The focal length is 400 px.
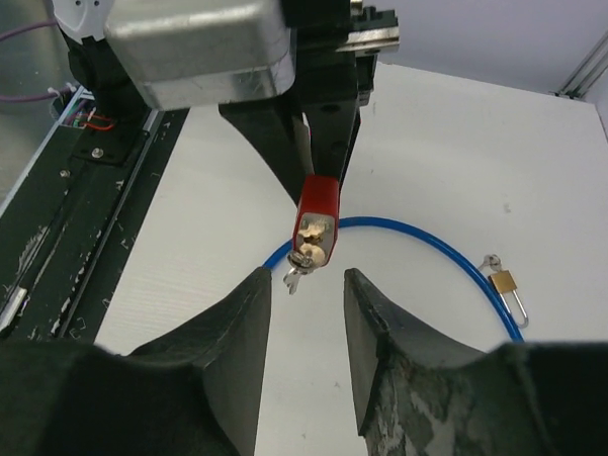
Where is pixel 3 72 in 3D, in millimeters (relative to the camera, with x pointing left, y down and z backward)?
(459, -238, -605)

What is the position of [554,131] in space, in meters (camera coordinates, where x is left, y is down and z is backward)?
(-0.435, -0.167, -0.674)

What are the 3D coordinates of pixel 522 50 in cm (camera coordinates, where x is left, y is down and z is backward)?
(-40.9, -33.3, -72.9)

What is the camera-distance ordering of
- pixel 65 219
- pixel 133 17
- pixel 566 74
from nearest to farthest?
pixel 133 17, pixel 65 219, pixel 566 74

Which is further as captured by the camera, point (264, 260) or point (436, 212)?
point (436, 212)

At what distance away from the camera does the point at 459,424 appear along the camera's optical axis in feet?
0.155

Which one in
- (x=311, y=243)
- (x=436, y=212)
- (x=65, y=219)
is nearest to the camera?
(x=311, y=243)

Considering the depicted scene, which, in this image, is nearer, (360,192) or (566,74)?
(360,192)

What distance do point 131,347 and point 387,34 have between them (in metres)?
0.410

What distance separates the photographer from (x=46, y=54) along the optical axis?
63.4 cm

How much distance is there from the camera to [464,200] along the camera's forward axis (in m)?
0.577

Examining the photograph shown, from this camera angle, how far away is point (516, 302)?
50.1 centimetres

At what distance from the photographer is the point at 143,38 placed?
0.089 meters

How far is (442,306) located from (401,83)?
407 mm

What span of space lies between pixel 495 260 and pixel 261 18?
0.520 metres

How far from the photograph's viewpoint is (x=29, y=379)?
0.107 ft

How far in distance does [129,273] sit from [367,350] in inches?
17.05

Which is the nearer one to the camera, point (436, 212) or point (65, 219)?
point (65, 219)

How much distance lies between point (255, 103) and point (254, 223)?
14.74 inches

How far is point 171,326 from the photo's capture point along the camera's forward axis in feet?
1.453

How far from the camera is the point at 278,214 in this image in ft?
1.738

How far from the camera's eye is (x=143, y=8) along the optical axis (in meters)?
0.088

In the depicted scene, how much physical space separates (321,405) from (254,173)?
0.315m
